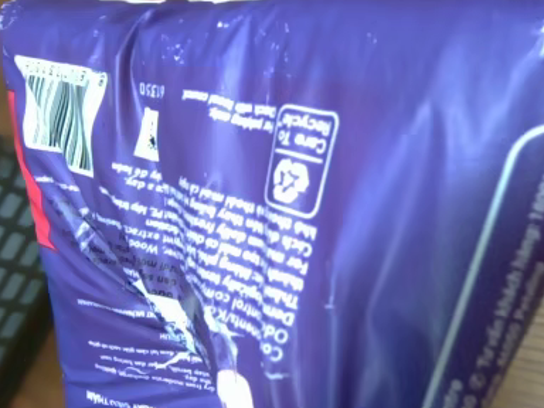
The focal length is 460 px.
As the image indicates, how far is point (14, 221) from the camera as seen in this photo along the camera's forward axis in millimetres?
505

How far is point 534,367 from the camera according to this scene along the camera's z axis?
31.6 centimetres

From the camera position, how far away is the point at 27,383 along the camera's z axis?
550 mm

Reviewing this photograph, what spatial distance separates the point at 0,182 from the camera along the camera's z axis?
0.487 meters

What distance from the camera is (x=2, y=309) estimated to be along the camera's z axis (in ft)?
1.674

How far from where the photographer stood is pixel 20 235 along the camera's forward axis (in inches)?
20.15

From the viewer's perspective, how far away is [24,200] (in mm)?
509

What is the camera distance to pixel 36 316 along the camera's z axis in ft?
1.787
